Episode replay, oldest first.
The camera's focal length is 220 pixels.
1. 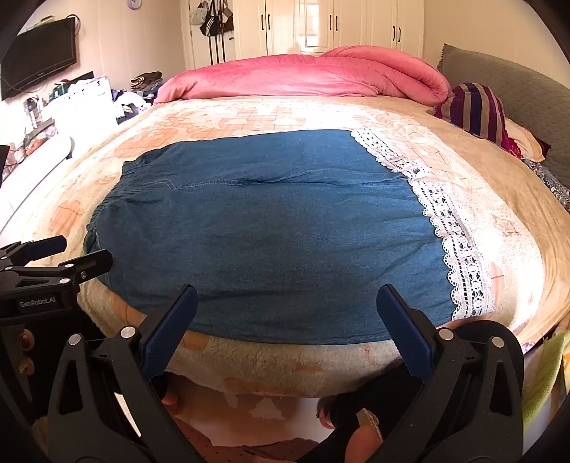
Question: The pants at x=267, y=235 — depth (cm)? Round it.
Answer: It's about 22 centimeters away.

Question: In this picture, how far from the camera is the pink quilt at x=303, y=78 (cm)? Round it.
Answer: I'd say 76 centimeters.

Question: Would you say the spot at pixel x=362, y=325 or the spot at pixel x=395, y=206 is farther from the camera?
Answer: It would be the spot at pixel x=395, y=206.

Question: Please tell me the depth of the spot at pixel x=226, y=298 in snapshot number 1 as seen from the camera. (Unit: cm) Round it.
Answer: I'd estimate 17 centimeters.

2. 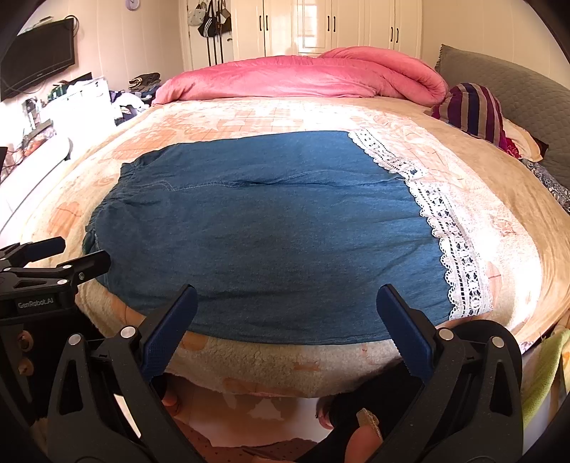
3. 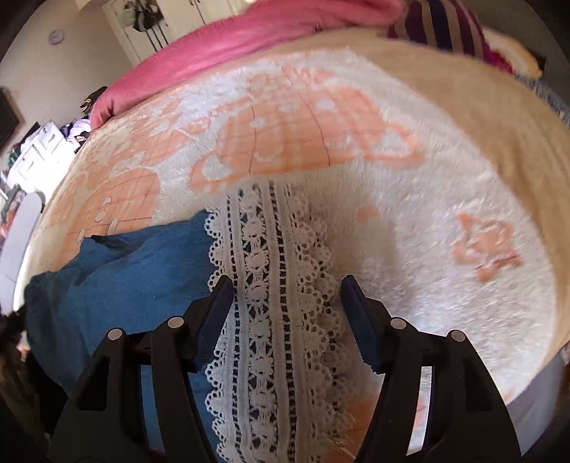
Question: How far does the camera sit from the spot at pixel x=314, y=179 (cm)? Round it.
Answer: Approximately 18 centimeters.

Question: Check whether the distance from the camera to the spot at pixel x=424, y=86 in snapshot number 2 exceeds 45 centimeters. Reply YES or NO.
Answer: YES

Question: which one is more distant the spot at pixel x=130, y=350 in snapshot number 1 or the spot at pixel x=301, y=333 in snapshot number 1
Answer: Farther: the spot at pixel x=301, y=333 in snapshot number 1

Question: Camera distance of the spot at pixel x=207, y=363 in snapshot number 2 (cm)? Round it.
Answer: Around 16 centimeters.

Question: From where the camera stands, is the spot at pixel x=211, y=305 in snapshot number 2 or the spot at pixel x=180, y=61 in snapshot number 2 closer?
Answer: Closer: the spot at pixel x=211, y=305 in snapshot number 2

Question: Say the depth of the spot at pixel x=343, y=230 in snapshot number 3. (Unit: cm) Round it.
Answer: About 14 centimeters.

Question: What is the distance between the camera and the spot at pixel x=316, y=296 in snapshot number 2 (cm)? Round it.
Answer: Its depth is about 17 centimeters.

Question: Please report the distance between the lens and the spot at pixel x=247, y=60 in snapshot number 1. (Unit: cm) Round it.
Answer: Estimated at 99 centimeters.

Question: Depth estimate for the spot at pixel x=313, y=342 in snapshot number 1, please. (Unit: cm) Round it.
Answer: The depth is 15 centimeters.

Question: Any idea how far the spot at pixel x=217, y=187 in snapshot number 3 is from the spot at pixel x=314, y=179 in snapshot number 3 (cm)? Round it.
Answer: Just about 9 centimeters.

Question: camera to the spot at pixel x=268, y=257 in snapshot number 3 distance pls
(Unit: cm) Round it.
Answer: Around 12 centimeters.

